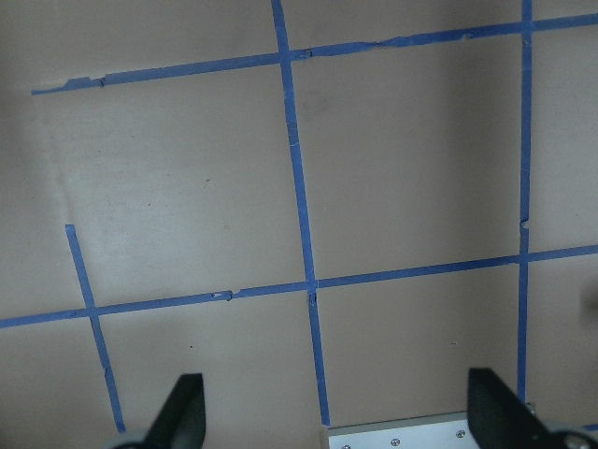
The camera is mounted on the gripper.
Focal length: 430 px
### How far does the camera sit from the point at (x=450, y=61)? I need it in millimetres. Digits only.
430

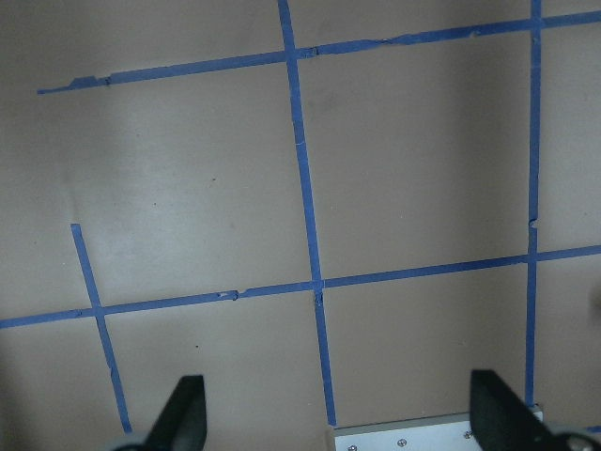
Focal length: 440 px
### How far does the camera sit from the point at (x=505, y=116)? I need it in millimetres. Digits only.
442

